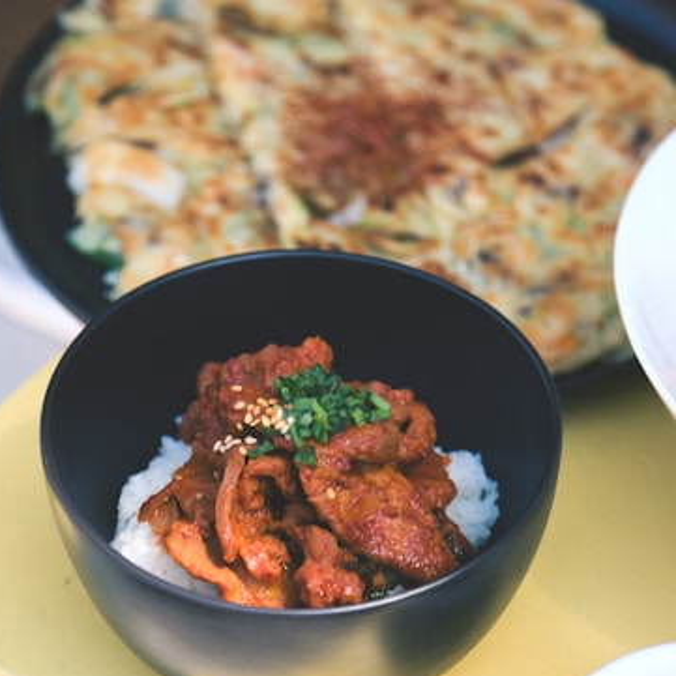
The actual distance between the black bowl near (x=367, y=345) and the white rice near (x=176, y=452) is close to 6.8 centimetres.
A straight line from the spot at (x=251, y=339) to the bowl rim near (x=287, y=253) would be 3.2 centimetres long.
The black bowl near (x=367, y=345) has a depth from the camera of 64.6 centimetres.
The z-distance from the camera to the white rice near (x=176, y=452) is 63.1 centimetres.
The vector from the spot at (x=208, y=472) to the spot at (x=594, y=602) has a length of 12.2 centimetres.
